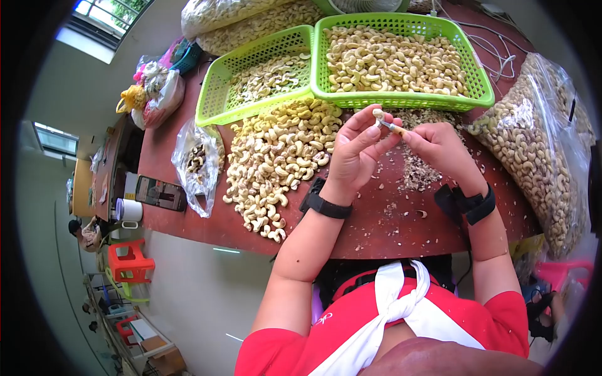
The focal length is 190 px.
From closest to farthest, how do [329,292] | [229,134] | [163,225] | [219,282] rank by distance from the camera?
1. [329,292]
2. [229,134]
3. [163,225]
4. [219,282]

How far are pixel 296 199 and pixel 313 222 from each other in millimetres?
98

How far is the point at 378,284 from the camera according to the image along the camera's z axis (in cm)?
24.9

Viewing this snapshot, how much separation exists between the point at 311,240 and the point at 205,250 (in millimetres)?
1069

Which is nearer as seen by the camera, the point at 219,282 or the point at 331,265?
the point at 331,265

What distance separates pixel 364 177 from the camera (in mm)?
273

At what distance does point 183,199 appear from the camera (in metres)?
0.467

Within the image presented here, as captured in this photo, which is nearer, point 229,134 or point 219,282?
point 229,134

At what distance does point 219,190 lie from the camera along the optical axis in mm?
442

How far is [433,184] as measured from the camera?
30.2 cm

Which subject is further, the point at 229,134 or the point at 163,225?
the point at 163,225

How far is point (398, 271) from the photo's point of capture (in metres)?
0.281

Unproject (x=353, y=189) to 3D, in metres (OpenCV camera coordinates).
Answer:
(0.064, 0.001, 0.279)

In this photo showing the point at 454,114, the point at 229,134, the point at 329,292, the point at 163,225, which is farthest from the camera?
the point at 163,225

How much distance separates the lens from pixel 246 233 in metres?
0.402

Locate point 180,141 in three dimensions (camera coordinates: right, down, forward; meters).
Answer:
(-0.315, -0.116, 0.381)

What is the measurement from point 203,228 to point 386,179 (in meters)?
0.454

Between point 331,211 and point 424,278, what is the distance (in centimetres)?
17.2

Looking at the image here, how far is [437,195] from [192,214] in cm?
57.5

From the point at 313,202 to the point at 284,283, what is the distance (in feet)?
0.464

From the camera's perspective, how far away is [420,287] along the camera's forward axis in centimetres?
19.5

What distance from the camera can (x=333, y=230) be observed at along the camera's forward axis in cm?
30.2

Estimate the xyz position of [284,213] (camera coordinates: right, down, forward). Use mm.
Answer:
(-52, 50, 383)
